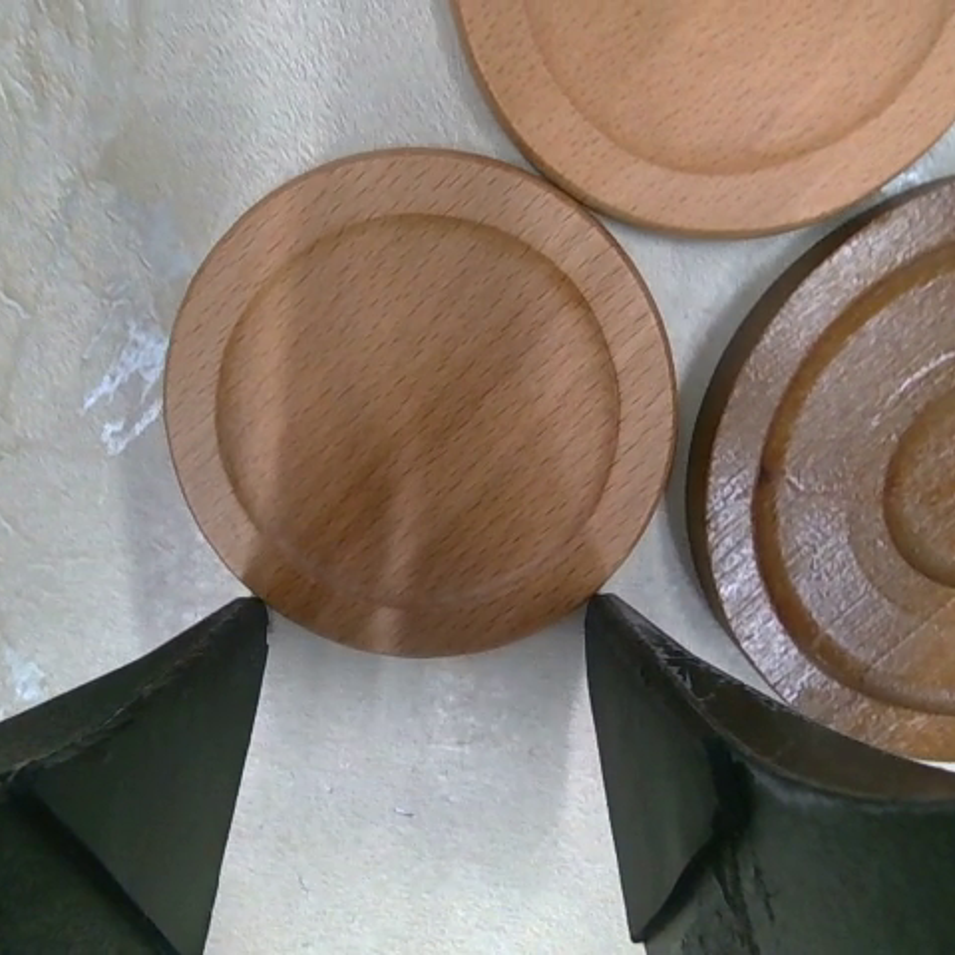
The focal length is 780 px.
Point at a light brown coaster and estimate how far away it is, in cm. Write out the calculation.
Pixel: (418, 398)
Endpoints: (306, 175), (533, 629)
Span in pixels = √((533 − 306)² + (629 − 175)²) = 508 px
True span ≈ 8.6 cm
Distance = focal length × true span / span in pixels = 780 × 8.6 / 508 = 13.2 cm
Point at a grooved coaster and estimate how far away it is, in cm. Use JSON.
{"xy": [938, 458], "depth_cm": 13.8}
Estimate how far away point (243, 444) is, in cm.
13.4
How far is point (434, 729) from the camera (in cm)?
15.8
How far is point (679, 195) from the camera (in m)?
0.126
